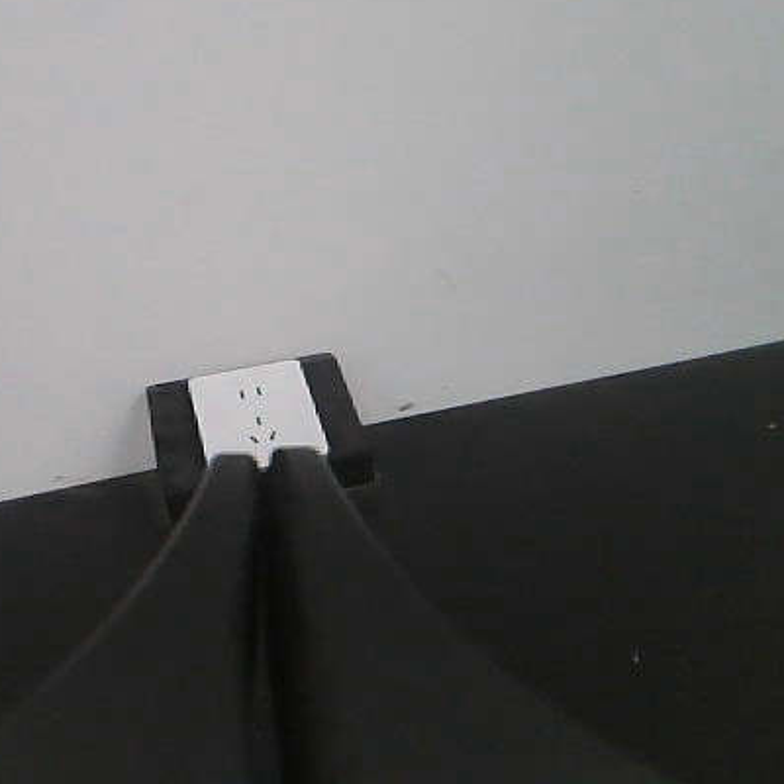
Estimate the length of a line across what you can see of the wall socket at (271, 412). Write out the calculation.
Physical size ≈ 8.5 cm
Edges: (198, 427), (313, 405)
Apparent size = √((313 − 198)² + (427 − 405)²) = 117 px
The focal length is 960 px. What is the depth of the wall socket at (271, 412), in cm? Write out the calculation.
Depth = focal length × physical size / apparent size = 960 × 8.5 / 117 = 69.7 cm
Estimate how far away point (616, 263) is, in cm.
78.6
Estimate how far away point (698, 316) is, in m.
0.815
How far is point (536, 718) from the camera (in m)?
0.066
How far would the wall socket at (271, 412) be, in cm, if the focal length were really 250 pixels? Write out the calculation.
Depth = focal length × physical size / apparent size = 250 × 8.5 / 117 = 18.2 cm
